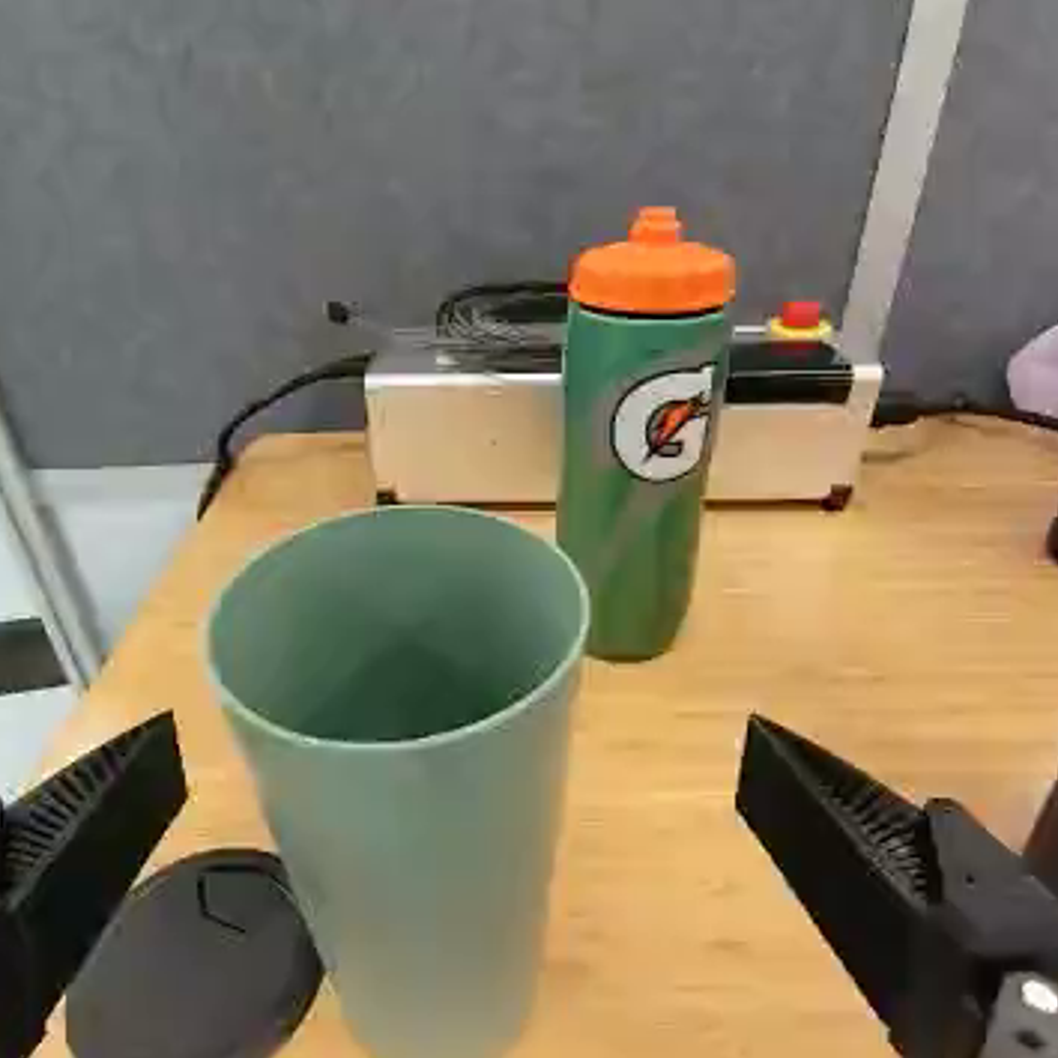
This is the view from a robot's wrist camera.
Input: Give me the depth of the bottle at <647, 375>.
Output: ~11.7 inches
Input: Range to the green cup?
Output: ~8.5 inches
Input: will need to grip the bottle at <647, 375>, how wide is it
Output: ~2.6 inches
Input: what depth is the black disc at
Output: ~10.0 inches
Input: Tell me the actual length of the bottle at <647, 375>.
Output: ~8.5 inches
